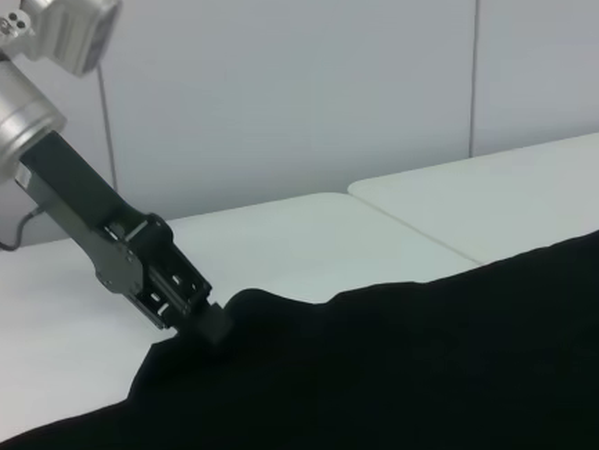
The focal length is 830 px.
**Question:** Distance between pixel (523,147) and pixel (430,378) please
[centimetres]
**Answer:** Roughly 54.6 centimetres in a straight line.

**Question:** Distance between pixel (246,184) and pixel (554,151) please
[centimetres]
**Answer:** Roughly 34.6 centimetres in a straight line.

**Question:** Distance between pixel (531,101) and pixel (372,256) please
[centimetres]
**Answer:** Roughly 38.4 centimetres in a straight line.

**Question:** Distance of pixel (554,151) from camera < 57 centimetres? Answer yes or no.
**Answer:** No.

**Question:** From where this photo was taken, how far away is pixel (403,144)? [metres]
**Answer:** It's 0.904 metres away.

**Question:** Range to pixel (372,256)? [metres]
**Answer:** Looks like 0.668 metres.

